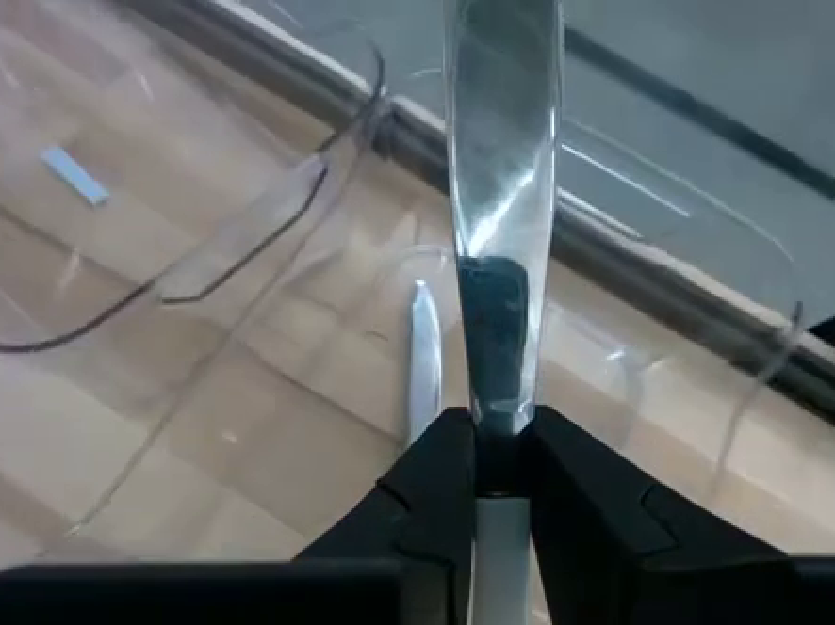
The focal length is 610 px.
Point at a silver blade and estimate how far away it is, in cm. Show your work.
Position in the image: (504, 31)
Endpoints: (455, 219), (551, 219)
Size in the image = 551 - 455 = 96 px
True size ≈ 1.5 cm
Depth = focal length * true size / size in the image = 610 * 1.5 / 96 = 9.5 cm
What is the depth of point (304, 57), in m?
0.34
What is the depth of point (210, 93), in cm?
33.3
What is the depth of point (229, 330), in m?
0.29
